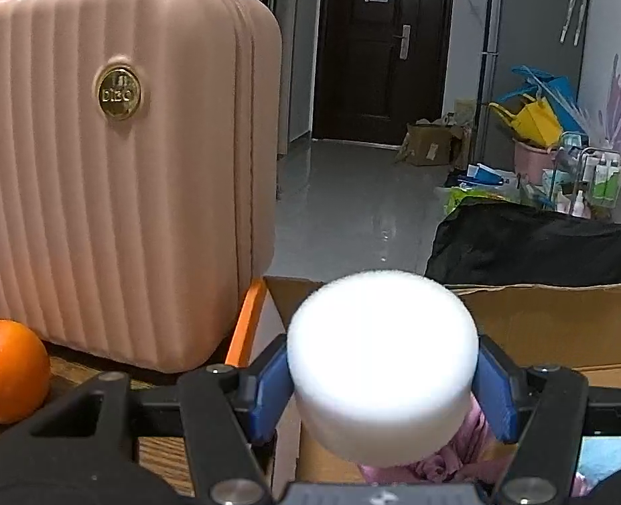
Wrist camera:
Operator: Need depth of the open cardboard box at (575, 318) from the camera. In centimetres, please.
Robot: 29.4 centimetres
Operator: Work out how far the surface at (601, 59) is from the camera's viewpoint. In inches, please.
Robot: 78.0 inches
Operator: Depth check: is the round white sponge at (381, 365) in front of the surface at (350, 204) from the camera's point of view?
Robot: Yes
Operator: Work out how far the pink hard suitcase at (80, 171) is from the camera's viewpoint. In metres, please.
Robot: 0.246 metres
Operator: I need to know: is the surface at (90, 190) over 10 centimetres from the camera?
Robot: Yes
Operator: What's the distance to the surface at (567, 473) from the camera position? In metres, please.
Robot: 0.061 metres
